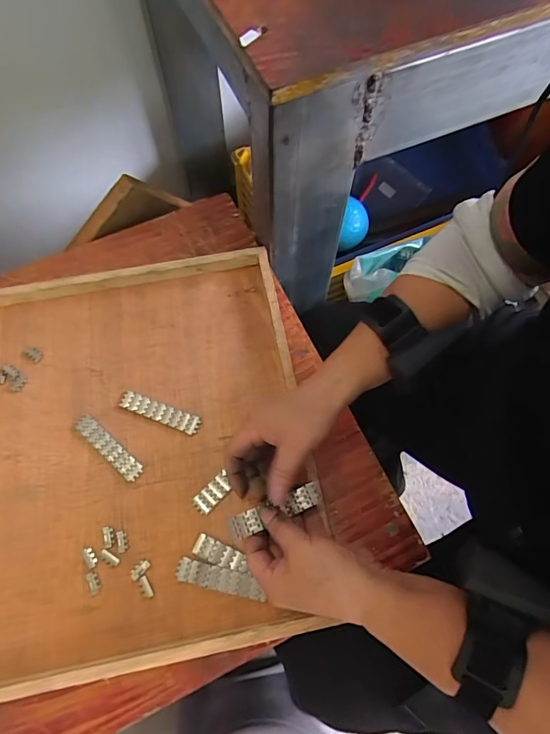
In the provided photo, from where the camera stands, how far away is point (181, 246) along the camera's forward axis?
1.876 ft

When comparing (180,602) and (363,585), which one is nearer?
(363,585)

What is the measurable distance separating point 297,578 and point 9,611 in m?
0.280

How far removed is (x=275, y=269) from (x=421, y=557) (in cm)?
37.0

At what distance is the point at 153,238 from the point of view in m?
0.576

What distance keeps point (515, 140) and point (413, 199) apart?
0.195 m

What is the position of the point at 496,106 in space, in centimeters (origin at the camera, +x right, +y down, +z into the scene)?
(23.7, -27.9, 47.8)

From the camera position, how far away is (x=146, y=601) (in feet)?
1.357

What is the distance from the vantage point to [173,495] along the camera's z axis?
449mm

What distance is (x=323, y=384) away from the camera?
1.250 feet

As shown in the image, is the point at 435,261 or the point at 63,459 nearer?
the point at 435,261

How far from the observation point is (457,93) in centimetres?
43.7

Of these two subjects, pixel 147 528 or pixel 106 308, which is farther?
pixel 106 308

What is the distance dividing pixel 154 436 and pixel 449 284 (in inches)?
12.74

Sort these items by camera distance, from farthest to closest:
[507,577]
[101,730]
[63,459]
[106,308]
[106,308], [63,459], [101,730], [507,577]

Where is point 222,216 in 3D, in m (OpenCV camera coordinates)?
(-0.069, -0.197, 0.588)

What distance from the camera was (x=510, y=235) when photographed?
34.4 centimetres

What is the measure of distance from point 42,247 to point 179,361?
75.6 cm

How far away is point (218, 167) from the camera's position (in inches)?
40.94

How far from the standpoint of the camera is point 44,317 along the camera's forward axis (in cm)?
52.3

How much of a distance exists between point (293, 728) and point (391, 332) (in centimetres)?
57.5

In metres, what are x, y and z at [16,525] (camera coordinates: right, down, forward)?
(-0.253, 0.155, 0.437)

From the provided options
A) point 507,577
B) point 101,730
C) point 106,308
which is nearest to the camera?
point 507,577
